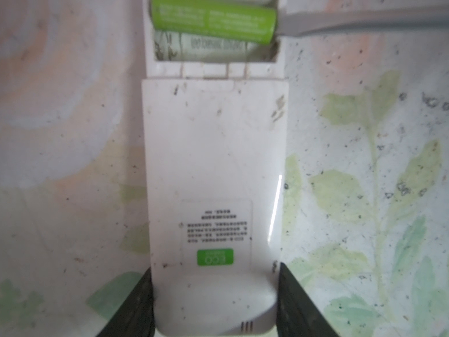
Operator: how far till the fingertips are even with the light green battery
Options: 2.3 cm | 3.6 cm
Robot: 2.3 cm
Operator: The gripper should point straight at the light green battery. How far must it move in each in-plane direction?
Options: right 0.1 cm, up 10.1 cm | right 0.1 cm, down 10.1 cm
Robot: right 0.1 cm, up 10.1 cm
